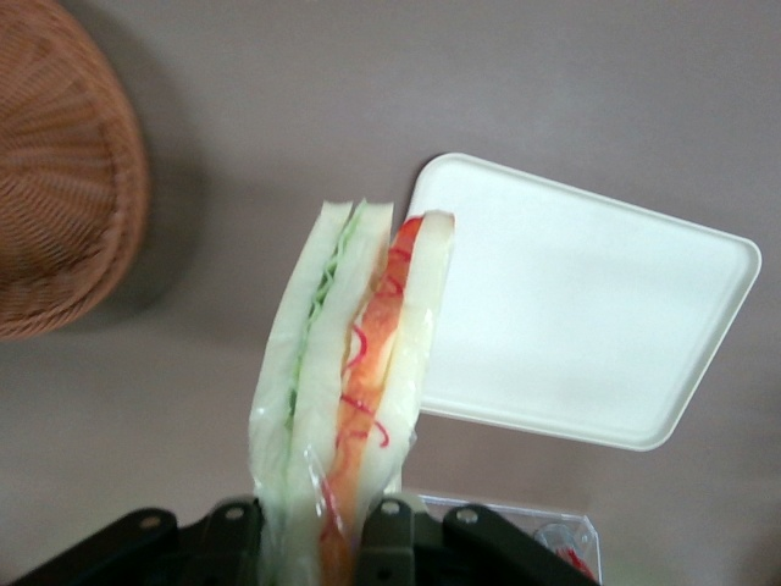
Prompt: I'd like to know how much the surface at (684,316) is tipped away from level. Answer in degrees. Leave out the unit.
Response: 0

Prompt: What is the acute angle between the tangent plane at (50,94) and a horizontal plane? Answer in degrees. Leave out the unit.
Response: 2

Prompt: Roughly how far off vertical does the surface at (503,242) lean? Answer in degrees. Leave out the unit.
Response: 89

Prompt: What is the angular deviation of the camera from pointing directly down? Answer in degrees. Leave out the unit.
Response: 20

